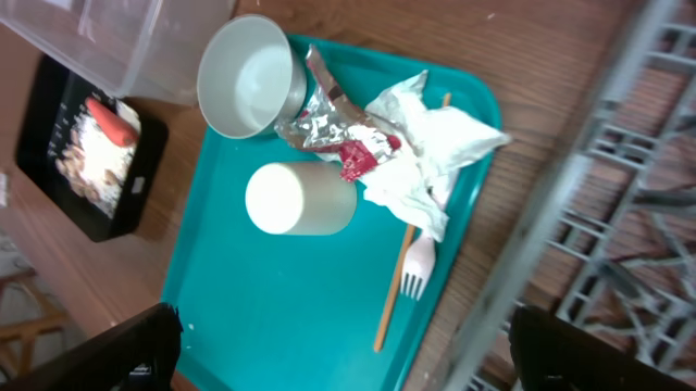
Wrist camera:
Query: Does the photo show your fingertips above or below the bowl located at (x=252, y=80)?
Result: The fingertips appear below the bowl located at (x=252, y=80) in the photo.
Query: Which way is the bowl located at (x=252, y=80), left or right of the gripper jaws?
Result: Left!
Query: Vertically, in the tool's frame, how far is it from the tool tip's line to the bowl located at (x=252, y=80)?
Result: 2.4 centimeters up in the tool frame.
